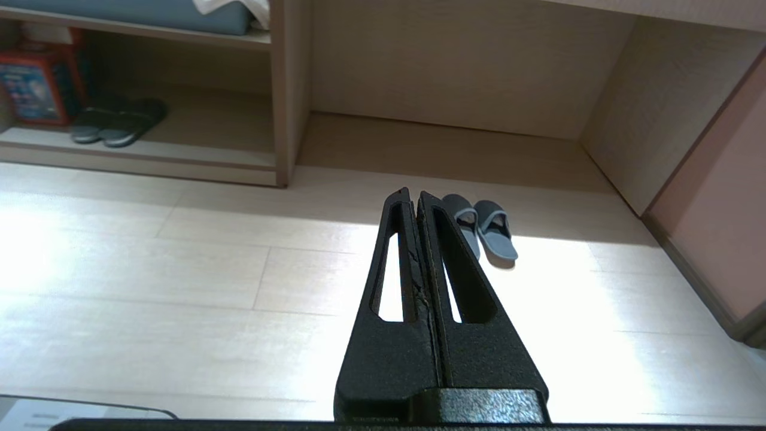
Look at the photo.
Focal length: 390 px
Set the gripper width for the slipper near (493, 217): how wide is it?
9.4 centimeters.

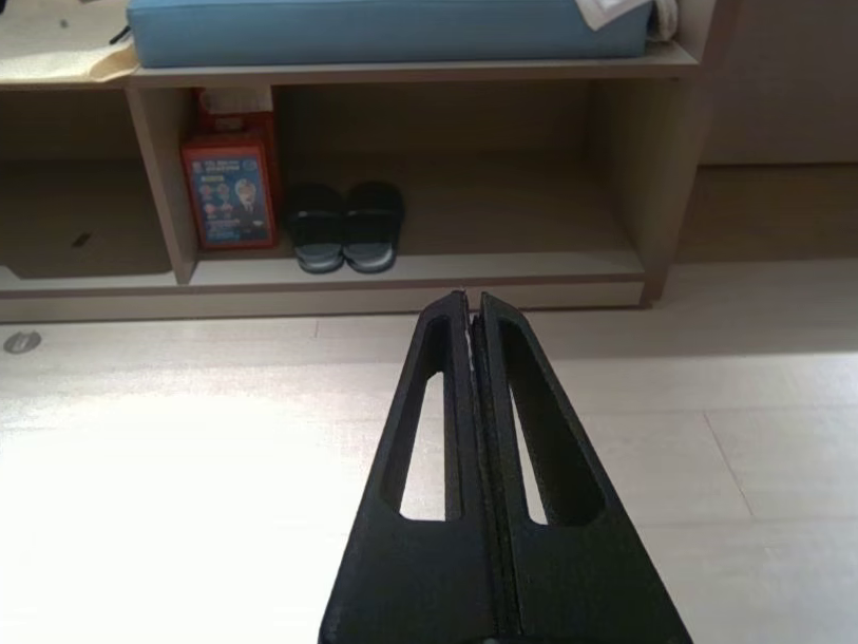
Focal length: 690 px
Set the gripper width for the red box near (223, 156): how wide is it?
13.8 centimeters.

